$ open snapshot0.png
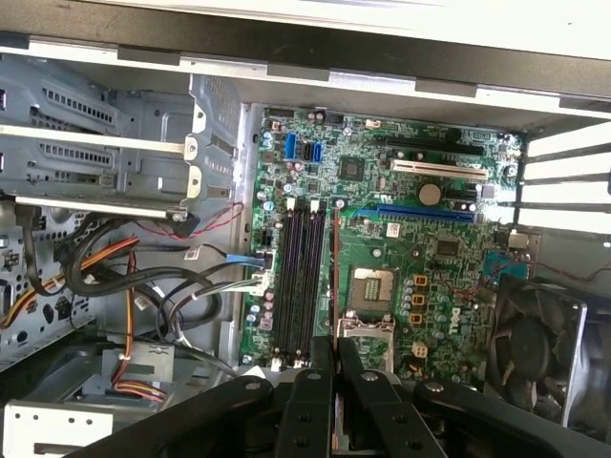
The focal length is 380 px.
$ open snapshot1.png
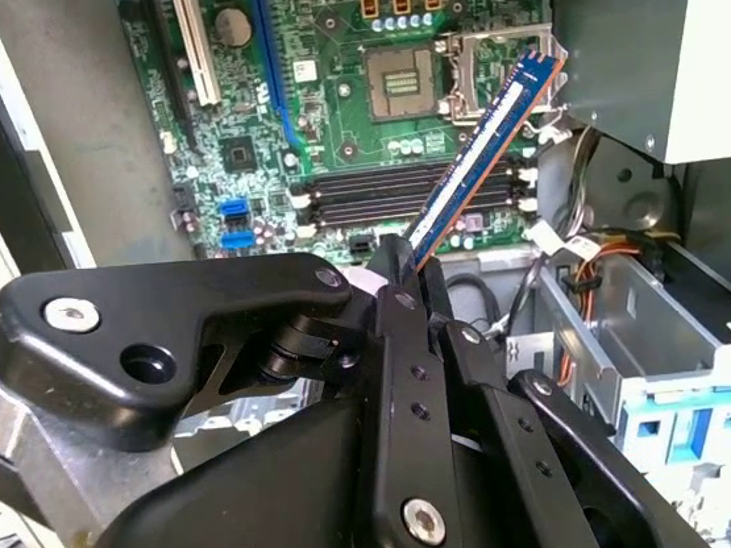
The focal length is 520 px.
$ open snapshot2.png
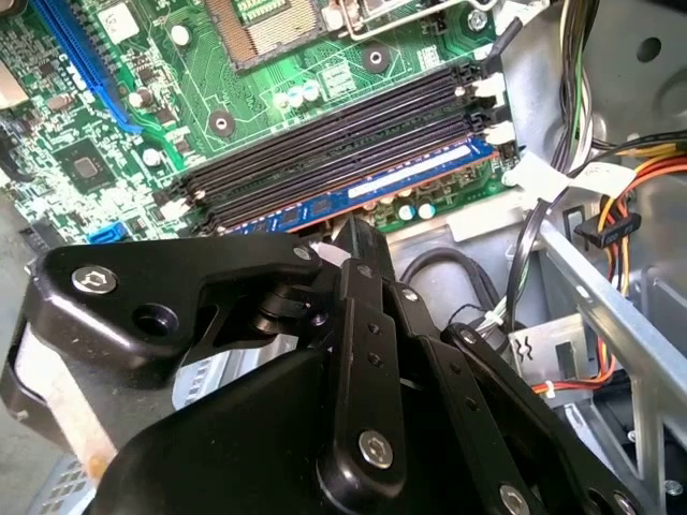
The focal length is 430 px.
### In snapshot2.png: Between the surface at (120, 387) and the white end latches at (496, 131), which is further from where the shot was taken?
white end latches at (496, 131)

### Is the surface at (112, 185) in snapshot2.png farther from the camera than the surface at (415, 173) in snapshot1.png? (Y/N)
N

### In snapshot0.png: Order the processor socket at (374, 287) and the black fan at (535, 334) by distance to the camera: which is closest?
black fan

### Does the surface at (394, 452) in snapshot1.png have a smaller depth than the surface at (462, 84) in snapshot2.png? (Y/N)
Y

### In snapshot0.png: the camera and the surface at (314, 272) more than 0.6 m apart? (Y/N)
N

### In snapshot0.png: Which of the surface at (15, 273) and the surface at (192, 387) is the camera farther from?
surface at (192, 387)

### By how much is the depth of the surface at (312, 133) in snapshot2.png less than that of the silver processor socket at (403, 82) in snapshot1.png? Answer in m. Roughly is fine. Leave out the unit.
0.13

